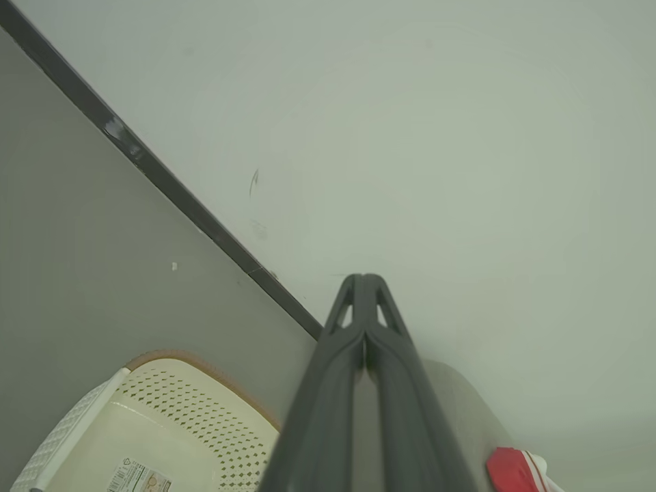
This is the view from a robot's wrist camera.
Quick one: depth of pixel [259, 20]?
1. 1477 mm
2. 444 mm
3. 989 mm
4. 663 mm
2

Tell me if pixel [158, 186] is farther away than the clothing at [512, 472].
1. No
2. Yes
2

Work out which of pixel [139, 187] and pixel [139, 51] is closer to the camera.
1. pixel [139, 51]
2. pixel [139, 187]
1

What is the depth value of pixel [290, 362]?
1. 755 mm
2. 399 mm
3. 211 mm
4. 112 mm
1

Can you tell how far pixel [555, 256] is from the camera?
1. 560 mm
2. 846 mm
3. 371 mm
1

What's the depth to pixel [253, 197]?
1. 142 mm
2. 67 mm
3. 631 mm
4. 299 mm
3

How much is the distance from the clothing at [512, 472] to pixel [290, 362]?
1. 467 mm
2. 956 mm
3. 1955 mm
1

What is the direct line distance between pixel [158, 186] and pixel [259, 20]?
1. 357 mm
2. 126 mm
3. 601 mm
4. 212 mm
1

